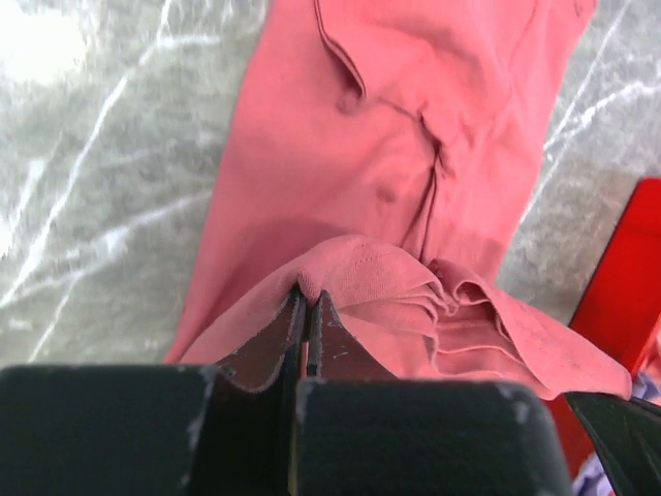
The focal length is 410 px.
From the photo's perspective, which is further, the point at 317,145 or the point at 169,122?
the point at 317,145

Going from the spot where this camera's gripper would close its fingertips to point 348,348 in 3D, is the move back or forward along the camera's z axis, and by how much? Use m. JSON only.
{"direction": "back", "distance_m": 0.059}

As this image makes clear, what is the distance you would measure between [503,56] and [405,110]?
0.070 meters

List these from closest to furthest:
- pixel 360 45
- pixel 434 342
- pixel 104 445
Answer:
pixel 104 445 → pixel 434 342 → pixel 360 45

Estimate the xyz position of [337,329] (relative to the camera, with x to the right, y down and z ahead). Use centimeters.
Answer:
(0.2, 2.0, 10.3)

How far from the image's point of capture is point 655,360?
1.293 ft

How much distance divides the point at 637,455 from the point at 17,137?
330mm

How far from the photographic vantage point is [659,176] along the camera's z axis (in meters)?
0.448

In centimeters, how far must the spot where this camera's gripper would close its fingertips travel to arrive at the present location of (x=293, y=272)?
1.2

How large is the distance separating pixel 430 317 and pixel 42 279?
6.99 inches

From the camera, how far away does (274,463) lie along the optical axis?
0.210ft

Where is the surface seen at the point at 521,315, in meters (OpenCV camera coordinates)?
(0.100, 0.034, 0.210)

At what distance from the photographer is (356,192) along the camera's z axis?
0.792 ft

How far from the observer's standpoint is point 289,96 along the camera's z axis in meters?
0.212

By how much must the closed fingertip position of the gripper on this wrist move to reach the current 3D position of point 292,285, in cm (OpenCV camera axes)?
(-0.7, -0.5, 0.1)

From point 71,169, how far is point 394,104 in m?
0.171

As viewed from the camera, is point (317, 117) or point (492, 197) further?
point (492, 197)

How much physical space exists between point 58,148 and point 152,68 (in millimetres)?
53

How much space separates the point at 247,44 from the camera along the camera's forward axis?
7.75 inches

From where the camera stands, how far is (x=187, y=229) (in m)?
0.210

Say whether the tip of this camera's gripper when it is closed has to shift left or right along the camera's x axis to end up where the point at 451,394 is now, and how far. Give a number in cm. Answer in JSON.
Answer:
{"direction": "right", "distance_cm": 1.6}

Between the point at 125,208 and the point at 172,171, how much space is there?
29 millimetres

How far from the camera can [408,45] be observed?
0.731 ft

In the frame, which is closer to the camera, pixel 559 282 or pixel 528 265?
pixel 528 265

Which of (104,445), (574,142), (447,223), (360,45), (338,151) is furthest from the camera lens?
(574,142)

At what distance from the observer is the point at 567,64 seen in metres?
0.316

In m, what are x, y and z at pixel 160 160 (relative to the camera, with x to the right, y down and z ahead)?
(-0.081, -0.043, 0.193)
